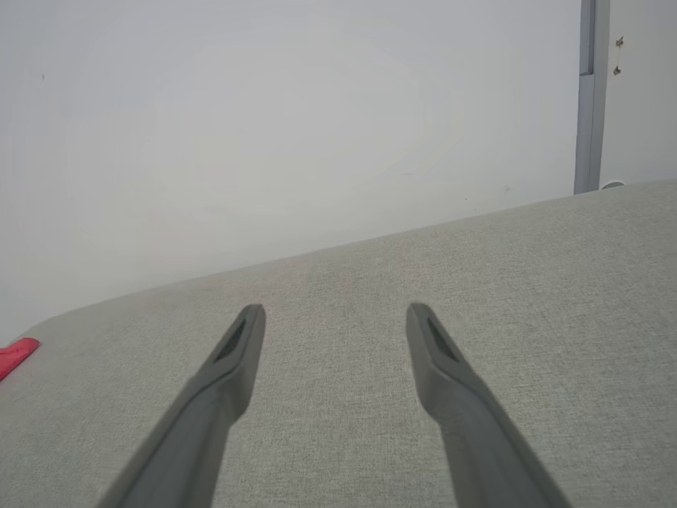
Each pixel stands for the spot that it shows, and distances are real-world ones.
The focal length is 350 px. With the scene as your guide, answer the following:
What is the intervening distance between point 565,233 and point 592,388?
188mm

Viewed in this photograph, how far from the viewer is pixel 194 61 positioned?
1.736 feet

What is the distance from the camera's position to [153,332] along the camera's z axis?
0.40 metres

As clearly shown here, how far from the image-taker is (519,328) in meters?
0.25

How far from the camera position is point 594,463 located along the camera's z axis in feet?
0.56

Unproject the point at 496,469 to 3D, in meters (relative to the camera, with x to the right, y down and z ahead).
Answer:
(0.028, 0.038, 0.058)

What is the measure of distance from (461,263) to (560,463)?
198 mm

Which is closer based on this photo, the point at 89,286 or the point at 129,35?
the point at 129,35

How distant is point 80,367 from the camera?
1.262 ft

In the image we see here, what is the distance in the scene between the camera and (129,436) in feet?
0.89

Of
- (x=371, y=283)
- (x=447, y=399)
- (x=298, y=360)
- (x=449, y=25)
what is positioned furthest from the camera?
(x=449, y=25)

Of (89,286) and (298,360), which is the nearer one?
(298,360)

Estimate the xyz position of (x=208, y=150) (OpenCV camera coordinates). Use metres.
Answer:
(-0.219, -0.173, 0.594)

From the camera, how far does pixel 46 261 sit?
0.74m

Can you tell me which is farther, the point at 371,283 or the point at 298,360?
the point at 371,283

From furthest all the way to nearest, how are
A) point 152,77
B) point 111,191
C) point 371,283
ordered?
point 111,191 → point 152,77 → point 371,283

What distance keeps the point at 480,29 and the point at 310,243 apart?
0.41 m

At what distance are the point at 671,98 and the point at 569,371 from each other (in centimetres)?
61.3

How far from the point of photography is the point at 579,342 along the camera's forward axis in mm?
231

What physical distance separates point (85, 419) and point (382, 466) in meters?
0.28

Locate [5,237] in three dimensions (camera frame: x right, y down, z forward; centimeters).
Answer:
(-72.0, -3.8, 71.8)

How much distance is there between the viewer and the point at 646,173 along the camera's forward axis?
620mm

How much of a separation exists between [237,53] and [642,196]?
0.55m
